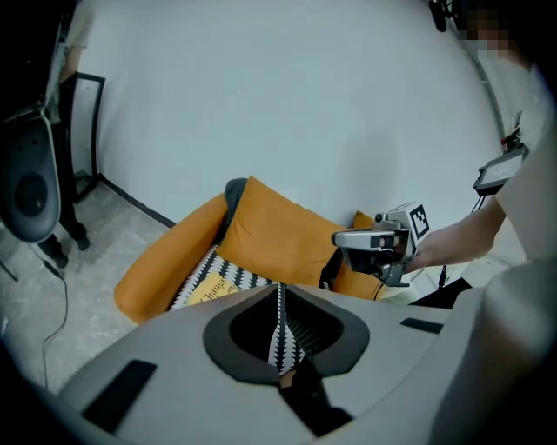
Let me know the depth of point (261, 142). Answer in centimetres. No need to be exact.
About 56 centimetres.
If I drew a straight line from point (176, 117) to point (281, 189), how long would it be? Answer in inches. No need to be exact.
About 28 inches.
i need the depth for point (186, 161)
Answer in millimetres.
About 600 millimetres.
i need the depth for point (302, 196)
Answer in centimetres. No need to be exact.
About 68 centimetres.
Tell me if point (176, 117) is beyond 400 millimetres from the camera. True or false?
True.
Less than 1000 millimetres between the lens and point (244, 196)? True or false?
True.
